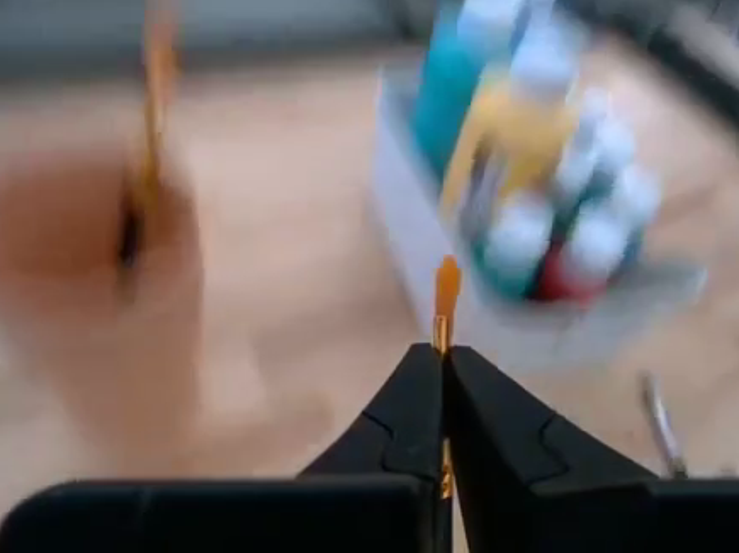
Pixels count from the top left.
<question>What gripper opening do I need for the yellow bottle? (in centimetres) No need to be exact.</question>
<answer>4 centimetres</answer>
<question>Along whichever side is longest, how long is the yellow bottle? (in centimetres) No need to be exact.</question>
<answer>10 centimetres</answer>
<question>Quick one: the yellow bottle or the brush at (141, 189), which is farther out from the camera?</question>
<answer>the yellow bottle</answer>
